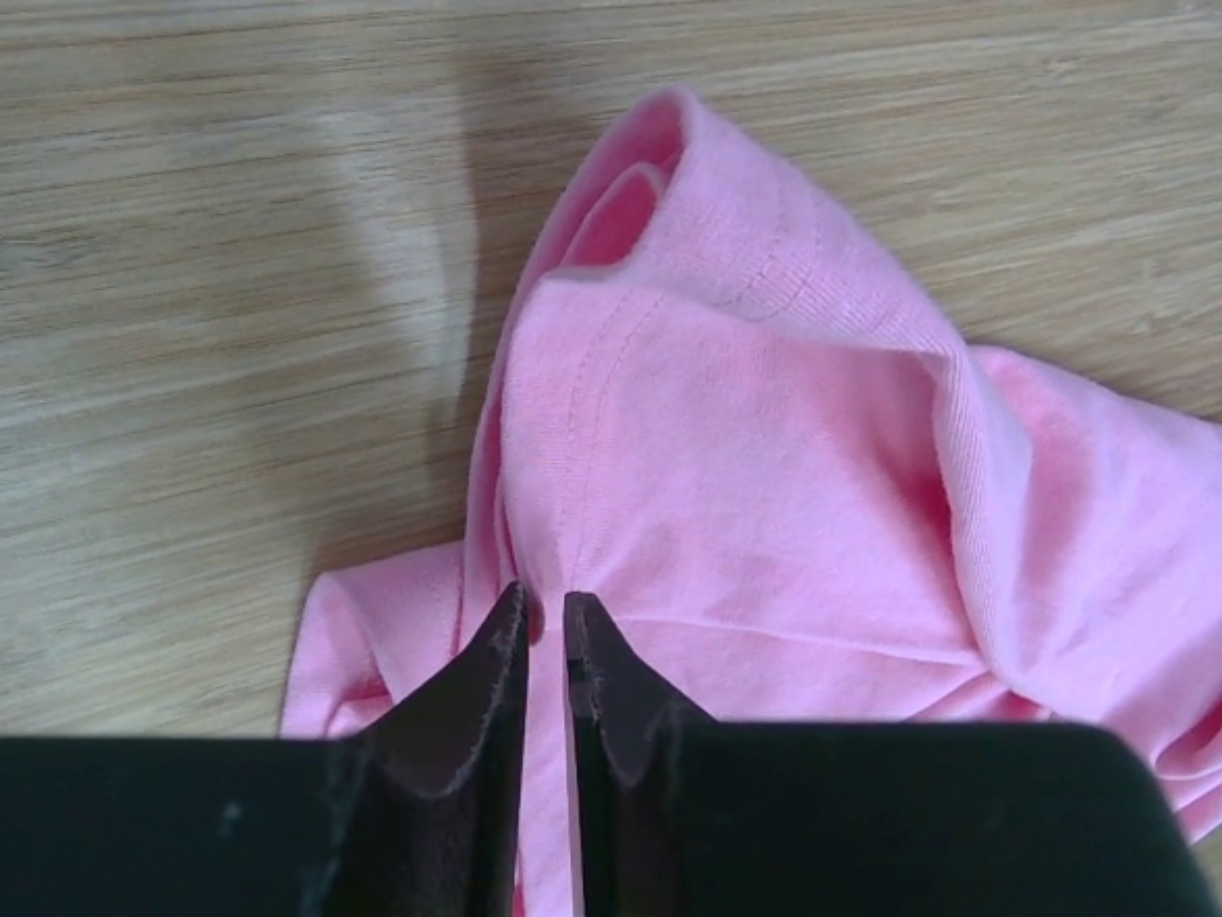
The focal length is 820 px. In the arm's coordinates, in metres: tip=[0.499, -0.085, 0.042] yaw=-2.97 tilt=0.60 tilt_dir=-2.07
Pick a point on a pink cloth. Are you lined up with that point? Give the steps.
Pink cloth: pixel (837, 509)
Going straight down, the gripper lands at: (534, 582)
Gap right in the picture ≈ 0.072 m
Gap up in the picture ≈ 0.002 m
Picture right, in the arm's axes = (cos(yaw), sin(yaw)) = (cos(-2.97), sin(-2.97)) = (-0.985, -0.171)
Picture up, in the arm's axes = (-sin(yaw), cos(yaw)) = (0.171, -0.985)
Move = gap right × picture right + gap up × picture up = 0.072 × (-0.985, -0.171) + 0.002 × (0.171, -0.985) = (-0.071, -0.014) m
Goal = tip + move = (0.499, -0.085) + (-0.071, -0.014) = (0.428, -0.099) m
Length of the move = √((-0.071)² + (-0.014)²) = 0.072 m
Lined up (within 0.02 m)? 0.072 ≥ 0.02, so no
